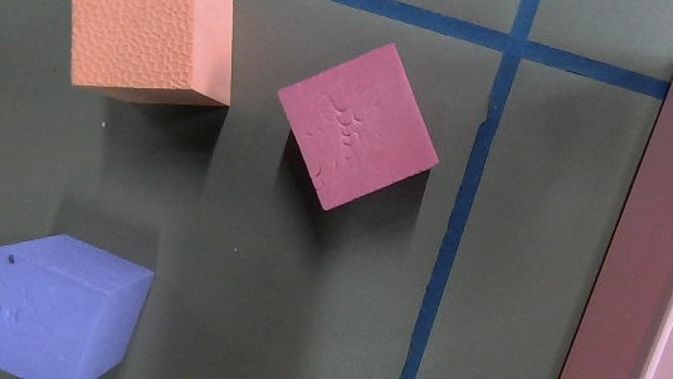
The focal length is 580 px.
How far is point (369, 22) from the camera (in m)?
0.328
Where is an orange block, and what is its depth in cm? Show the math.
Location: (151, 18)
Opposite edges: (72, 29), (232, 33)
Size in the image = √((232 - 72)² + (33 - 29)²) = 160 px
Actual size ≈ 8.2 cm
Depth = focal length × actual size / size in the image = 580 × 8.2 / 160 = 29.7 cm
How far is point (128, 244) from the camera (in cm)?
34.6
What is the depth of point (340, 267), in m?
0.341
